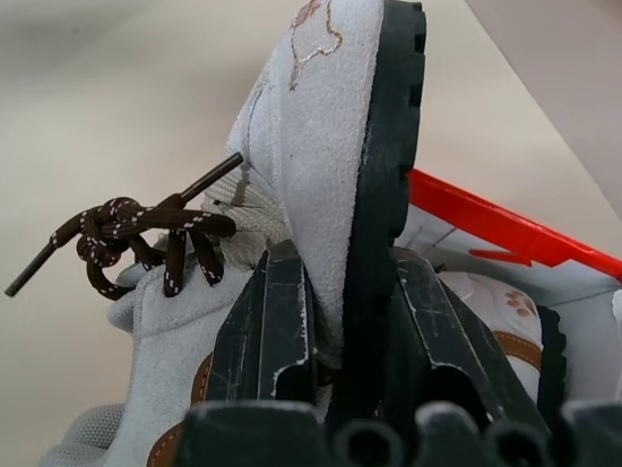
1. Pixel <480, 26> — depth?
roughly 0.299 m
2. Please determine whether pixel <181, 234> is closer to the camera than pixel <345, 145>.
no
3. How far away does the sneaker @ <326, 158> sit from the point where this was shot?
roughly 0.079 m
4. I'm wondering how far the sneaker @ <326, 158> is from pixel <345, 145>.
roughly 0.004 m
